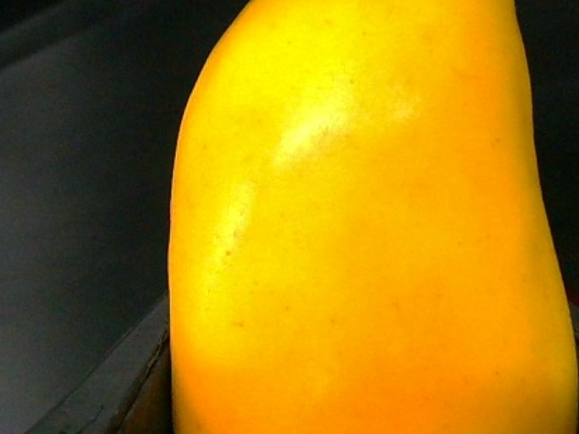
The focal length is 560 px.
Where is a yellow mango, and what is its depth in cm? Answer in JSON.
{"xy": [371, 339], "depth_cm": 6.8}
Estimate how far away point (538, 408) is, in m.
0.069
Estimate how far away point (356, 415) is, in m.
0.067
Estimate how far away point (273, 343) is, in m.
0.069
